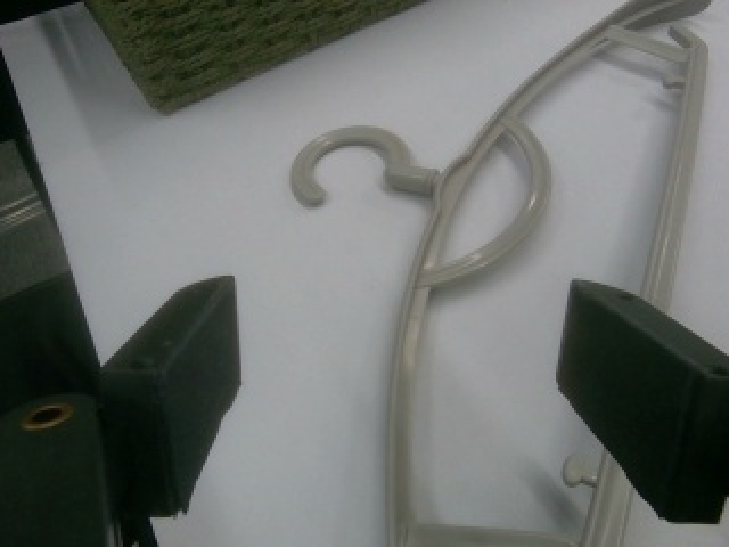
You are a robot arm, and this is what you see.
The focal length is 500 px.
| viewer distance to the surface at (536, 290) | 0.22 metres |
| Distance (the surface at (445, 438), the surface at (536, 290)) | 0.08 metres |
| Euclidean the surface at (381, 463)–the surface at (632, 87) | 0.26 metres |
